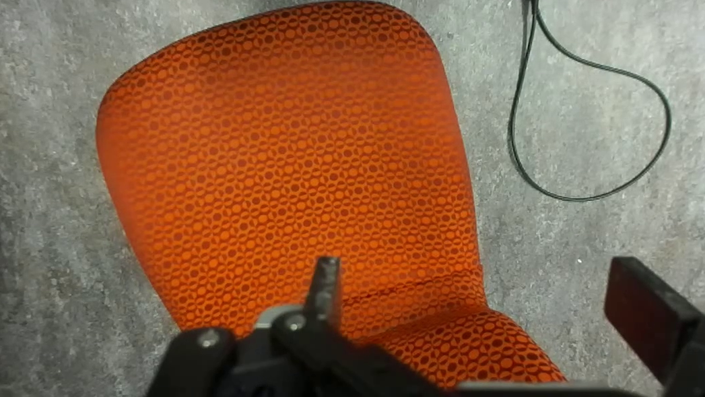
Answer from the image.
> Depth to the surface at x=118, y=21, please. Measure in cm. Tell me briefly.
In camera coordinates, the surface at x=118, y=21 has a depth of 109.2 centimetres.
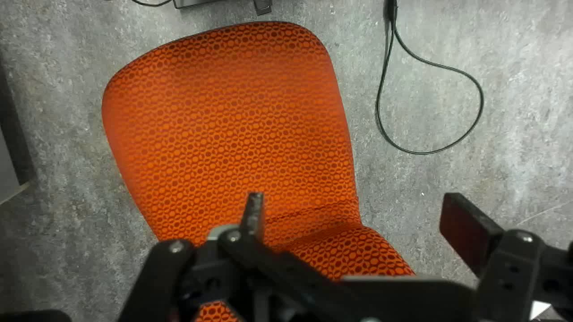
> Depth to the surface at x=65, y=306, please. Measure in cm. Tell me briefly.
In camera coordinates, the surface at x=65, y=306 has a depth of 138.5 centimetres.
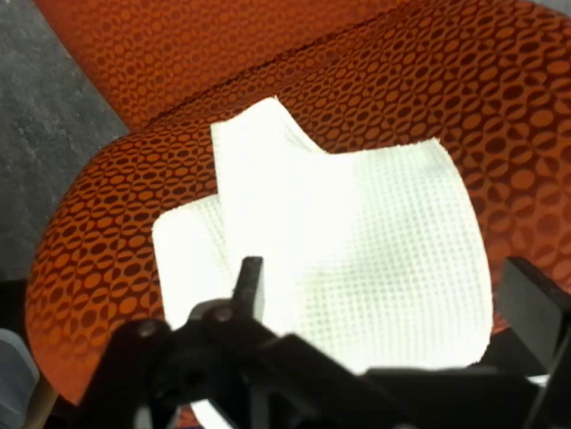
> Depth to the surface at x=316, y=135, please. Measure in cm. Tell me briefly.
In camera coordinates, the surface at x=316, y=135 has a depth of 38.3 centimetres.
